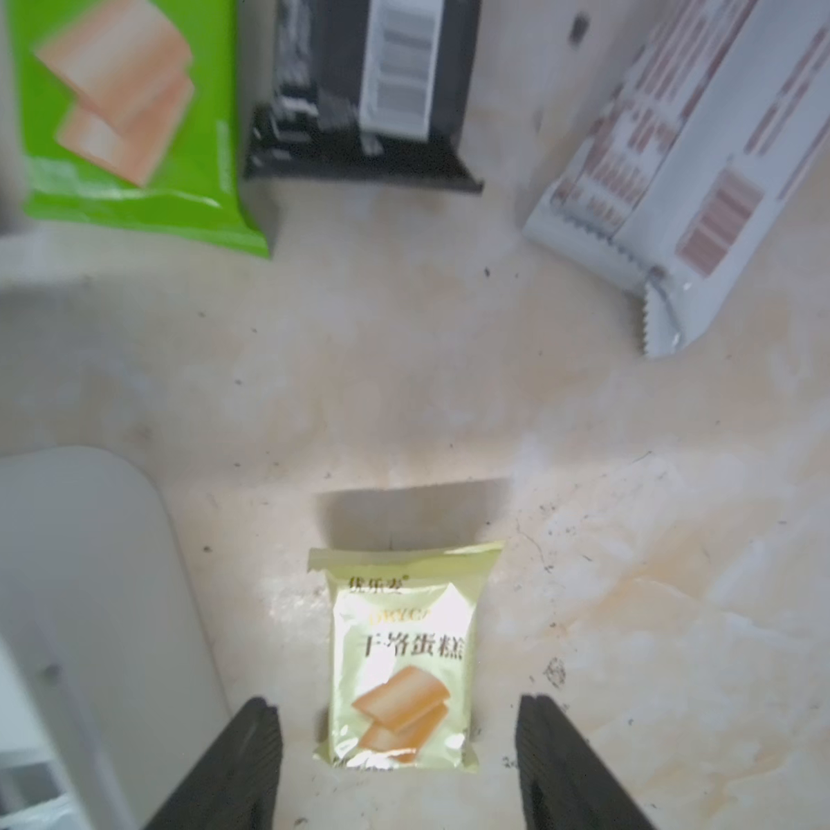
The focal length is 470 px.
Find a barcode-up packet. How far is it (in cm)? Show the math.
Position in the image: (378, 94)
Edge pixels: (274, 96), (467, 96)
Apparent size = 467 - 274 = 193 px
True size ≈ 4.0 cm
Distance = focal length * true size / apparent size = 470 * 4.0 / 193 = 9.7 cm
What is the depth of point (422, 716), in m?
0.139
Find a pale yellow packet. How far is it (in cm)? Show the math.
Position in the image: (404, 655)
Edge pixels: (405, 550), (405, 768)
Apparent size = 768 - 550 = 218 px
True size ≈ 6.6 cm
Distance = focal length * true size / apparent size = 470 * 6.6 / 218 = 14.2 cm
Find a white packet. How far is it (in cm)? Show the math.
Position in the image: (703, 143)
Edge pixels: (617, 86), (788, 197)
Apparent size = sqrt((788 - 617)^2 + (197 - 86)^2) = 204 px
True size ≈ 4.6 cm
Distance = focal length * true size / apparent size = 470 * 4.6 / 204 = 10.6 cm
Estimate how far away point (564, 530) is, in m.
0.142
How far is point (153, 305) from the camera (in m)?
0.118
